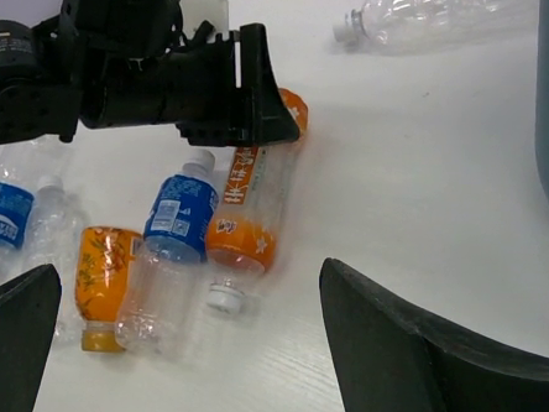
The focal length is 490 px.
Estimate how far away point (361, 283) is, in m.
0.12
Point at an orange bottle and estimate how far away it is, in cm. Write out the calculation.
Location: (246, 222)
Opposite edges: (224, 192), (282, 207)
Span in the image = √((282 - 224)² + (207 - 192)²) = 60 px
Actual span ≈ 5.4 cm
Depth = focal length × actual span / span in the image = 490 × 5.4 / 60 = 44.1 cm
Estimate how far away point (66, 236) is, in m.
0.59
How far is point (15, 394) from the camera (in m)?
0.11
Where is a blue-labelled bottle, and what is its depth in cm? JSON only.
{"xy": [172, 254], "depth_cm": 45.7}
